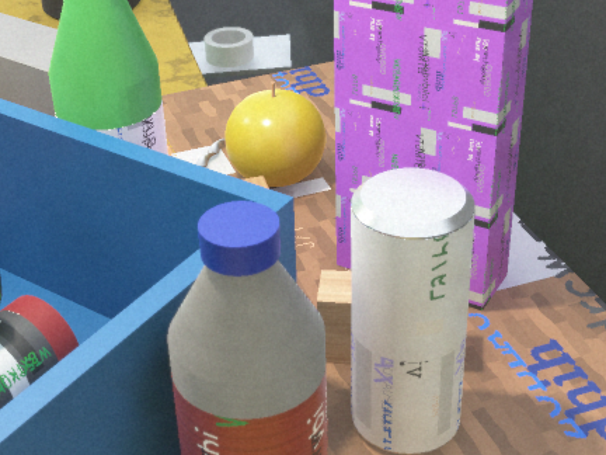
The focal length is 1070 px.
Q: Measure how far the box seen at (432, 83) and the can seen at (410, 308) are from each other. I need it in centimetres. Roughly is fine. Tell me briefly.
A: 14 cm
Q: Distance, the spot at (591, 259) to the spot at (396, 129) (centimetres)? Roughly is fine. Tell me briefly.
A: Around 50 cm, point to point.
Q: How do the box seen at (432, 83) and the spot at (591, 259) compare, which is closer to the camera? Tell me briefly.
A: Should be the box seen at (432, 83).
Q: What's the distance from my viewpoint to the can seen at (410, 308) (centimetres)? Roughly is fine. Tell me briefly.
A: Close to 47 cm.
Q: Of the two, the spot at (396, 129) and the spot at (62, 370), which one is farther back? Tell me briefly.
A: It's the spot at (396, 129).
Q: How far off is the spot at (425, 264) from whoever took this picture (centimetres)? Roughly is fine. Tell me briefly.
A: That's 46 cm.
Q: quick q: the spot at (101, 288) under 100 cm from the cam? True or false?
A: true
